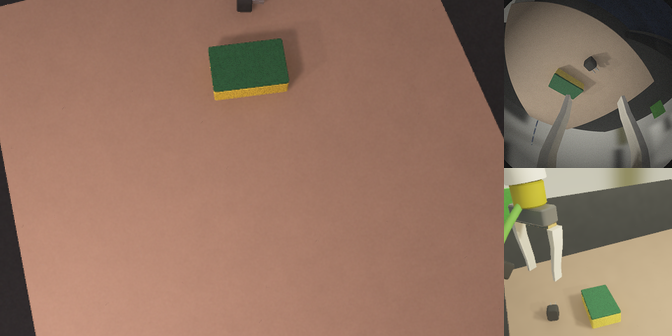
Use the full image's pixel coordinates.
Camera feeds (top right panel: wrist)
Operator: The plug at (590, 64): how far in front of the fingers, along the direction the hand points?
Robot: 3.6 inches
